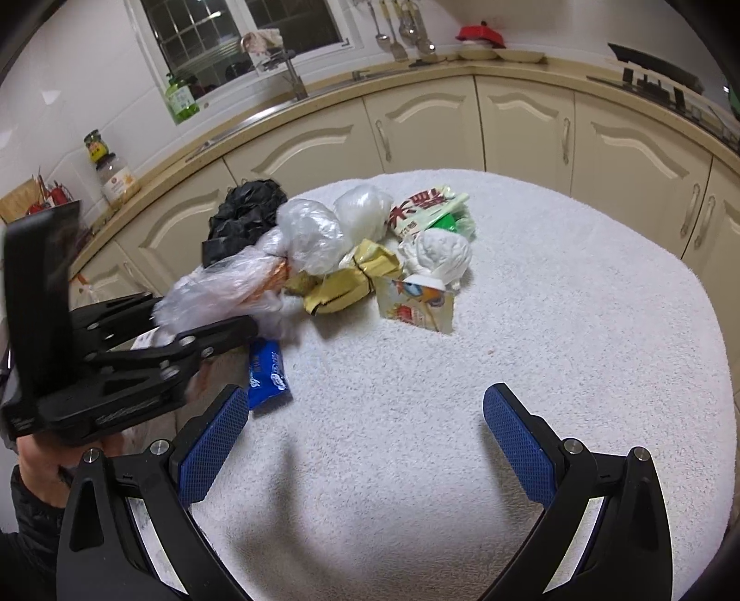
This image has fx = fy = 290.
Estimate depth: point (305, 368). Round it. Around 17 centimeters
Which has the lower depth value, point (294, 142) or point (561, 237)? Point (561, 237)
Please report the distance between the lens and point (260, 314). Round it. Around 16 centimeters
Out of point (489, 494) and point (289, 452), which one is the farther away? Point (289, 452)
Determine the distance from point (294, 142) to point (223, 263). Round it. Around 68 centimeters
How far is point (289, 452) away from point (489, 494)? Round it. Around 11 centimeters
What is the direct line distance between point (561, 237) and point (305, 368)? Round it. Around 22 centimeters
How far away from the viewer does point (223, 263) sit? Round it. Around 15 centimeters
